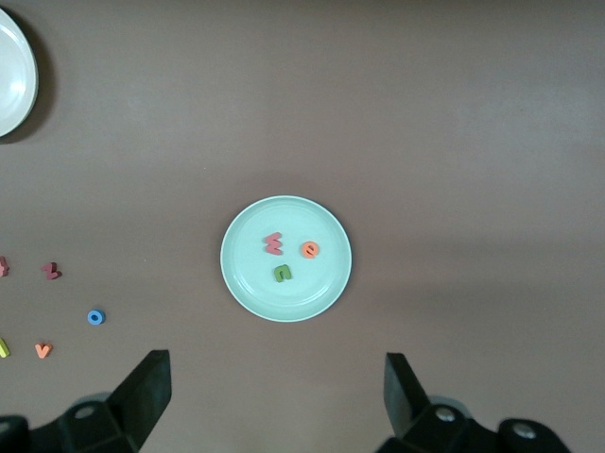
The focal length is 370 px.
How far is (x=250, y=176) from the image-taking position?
56.2 cm

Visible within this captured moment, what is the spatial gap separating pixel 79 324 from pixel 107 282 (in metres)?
0.092

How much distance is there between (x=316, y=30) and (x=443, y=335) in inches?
20.21

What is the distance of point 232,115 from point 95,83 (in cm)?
21.2

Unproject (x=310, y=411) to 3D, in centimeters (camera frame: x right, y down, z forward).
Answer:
(1.0, 31.9, 62.9)

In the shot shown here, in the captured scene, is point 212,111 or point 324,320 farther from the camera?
point 324,320

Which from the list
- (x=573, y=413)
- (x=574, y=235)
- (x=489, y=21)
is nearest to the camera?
(x=489, y=21)

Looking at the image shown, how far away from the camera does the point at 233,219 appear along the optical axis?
1.883 ft

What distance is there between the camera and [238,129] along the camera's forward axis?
0.550 meters

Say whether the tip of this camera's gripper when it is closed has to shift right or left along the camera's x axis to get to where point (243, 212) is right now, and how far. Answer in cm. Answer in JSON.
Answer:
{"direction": "left", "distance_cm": 8.1}

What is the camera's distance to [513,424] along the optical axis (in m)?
0.100

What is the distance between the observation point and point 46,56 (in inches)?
21.23

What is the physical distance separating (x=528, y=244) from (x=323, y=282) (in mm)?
327

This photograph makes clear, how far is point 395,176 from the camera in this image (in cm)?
55.6

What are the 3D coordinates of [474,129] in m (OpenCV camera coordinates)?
(0.252, -0.147, 0.541)

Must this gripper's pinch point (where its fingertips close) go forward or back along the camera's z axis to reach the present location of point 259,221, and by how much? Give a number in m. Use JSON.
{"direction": "forward", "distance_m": 0.402}

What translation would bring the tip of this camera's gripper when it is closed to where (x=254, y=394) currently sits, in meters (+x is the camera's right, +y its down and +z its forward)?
(-0.075, 0.226, 0.462)

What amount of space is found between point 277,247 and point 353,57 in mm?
305

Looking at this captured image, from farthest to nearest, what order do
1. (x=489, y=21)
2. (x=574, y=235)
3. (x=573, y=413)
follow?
1. (x=573, y=413)
2. (x=574, y=235)
3. (x=489, y=21)

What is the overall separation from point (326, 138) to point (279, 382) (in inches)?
16.24

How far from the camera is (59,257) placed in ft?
1.942

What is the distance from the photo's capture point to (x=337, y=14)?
0.519 meters

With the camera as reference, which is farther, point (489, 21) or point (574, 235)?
point (574, 235)

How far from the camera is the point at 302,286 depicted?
0.585 m

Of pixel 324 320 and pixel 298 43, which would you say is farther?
pixel 324 320

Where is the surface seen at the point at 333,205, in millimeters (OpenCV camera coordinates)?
(44, -35, 566)

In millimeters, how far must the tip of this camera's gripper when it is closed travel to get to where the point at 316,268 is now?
416
